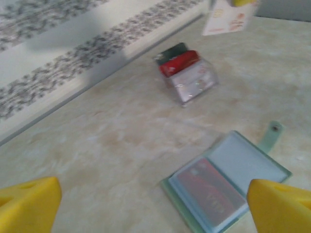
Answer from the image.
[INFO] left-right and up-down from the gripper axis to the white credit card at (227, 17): 90 mm right, 81 mm up.
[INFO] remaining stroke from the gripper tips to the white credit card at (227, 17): 195 mm.
